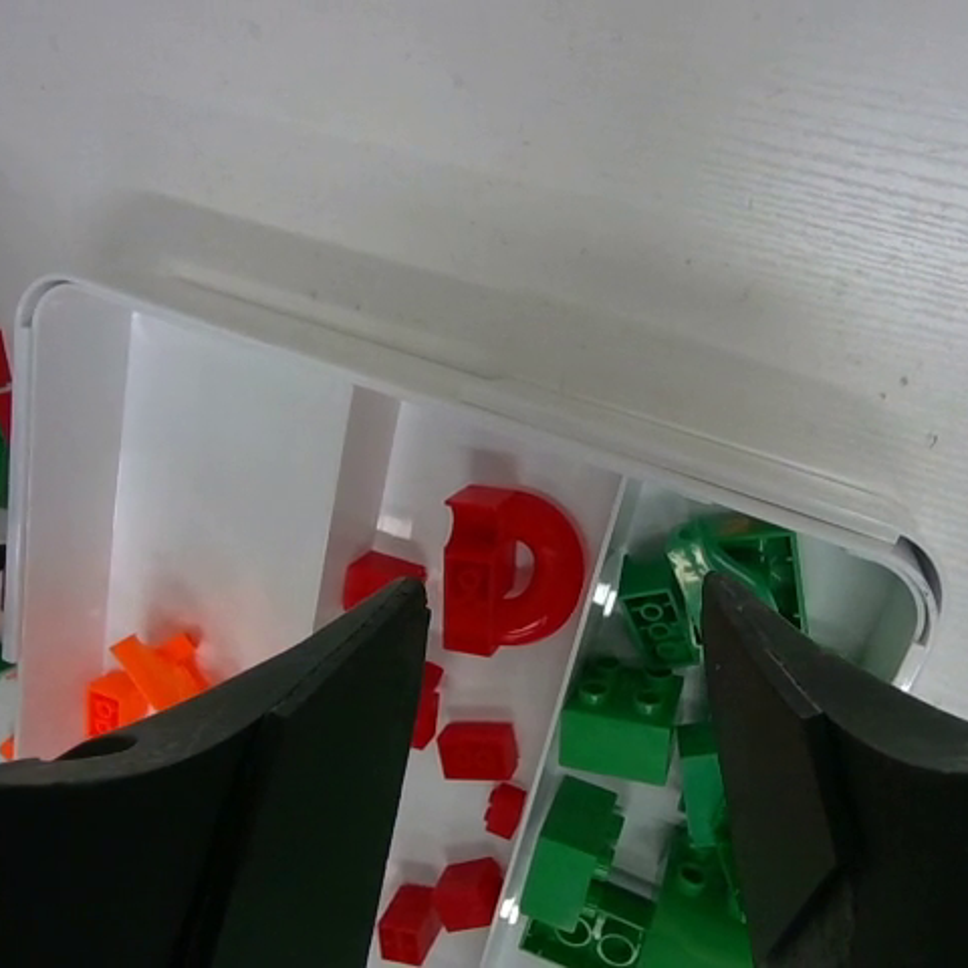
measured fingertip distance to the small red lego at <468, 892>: 18.0 cm.
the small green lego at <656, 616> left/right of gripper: Right.
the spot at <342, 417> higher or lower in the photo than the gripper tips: Higher.
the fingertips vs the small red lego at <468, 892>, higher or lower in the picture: Higher.
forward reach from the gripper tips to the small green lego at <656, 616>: 3.8 cm.
